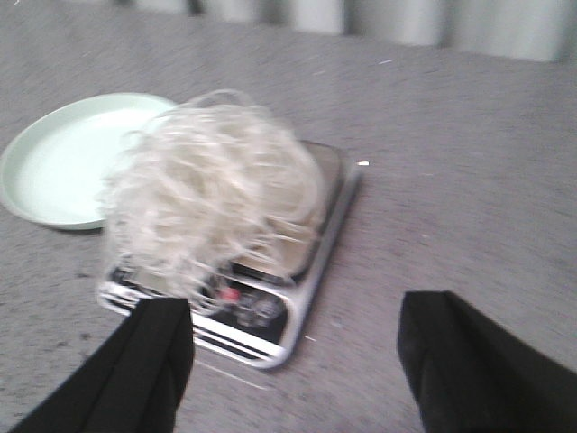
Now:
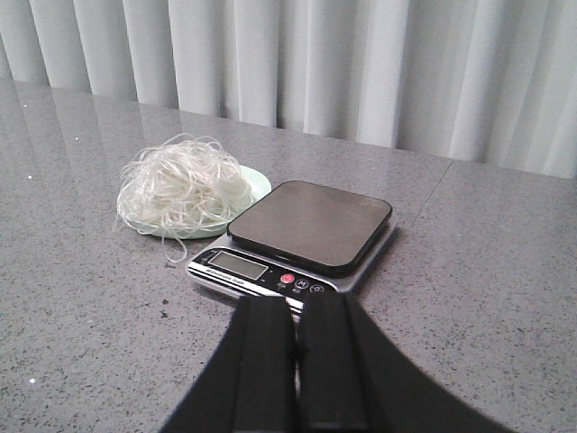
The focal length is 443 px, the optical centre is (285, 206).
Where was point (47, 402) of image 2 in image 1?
out of view
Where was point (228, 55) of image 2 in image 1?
out of view
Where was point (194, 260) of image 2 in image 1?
[108, 282]
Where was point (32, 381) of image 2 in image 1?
out of view
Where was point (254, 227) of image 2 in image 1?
hidden
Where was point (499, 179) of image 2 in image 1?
[469, 72]
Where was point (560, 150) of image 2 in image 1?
[539, 26]
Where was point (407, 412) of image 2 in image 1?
on the gripper
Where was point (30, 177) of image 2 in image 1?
out of view
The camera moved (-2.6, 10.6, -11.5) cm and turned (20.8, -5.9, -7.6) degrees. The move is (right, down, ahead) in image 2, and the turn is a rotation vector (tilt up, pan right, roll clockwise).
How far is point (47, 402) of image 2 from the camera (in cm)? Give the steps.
Match in image 1: out of view, so can't triangulate
Estimated depth: about 30.8 cm
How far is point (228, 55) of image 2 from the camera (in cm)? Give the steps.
Match in image 1: out of view, so can't triangulate
Estimated depth: about 87.0 cm
